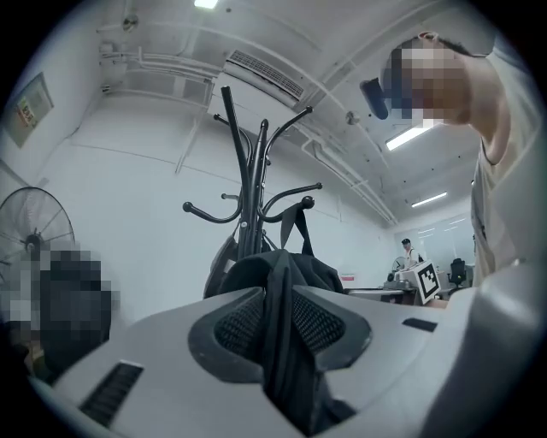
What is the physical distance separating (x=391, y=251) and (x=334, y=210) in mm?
4539

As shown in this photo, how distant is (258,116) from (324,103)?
1.25m

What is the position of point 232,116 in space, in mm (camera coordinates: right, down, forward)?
(-66, -163, 167)

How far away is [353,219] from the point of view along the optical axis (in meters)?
2.78

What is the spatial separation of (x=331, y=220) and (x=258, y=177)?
223.9 cm

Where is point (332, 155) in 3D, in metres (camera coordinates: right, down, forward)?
(0.846, -0.954, 1.698)

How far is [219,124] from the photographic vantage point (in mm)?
1428

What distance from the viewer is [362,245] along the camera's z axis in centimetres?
278.1

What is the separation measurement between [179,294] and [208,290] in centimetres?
102.7

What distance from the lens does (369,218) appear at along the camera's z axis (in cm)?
348.0

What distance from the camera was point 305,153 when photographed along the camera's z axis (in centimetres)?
233.3

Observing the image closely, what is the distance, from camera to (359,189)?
238.6cm

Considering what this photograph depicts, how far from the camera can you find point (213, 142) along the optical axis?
4.378 ft

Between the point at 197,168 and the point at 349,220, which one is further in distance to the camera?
the point at 349,220

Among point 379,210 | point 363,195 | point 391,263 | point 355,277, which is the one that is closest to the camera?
point 355,277

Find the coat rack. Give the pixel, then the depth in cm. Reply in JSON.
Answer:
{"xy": [252, 170], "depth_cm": 29.3}

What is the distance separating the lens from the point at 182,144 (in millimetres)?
1109

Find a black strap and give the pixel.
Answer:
(299, 225)

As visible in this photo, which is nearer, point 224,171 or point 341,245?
point 224,171
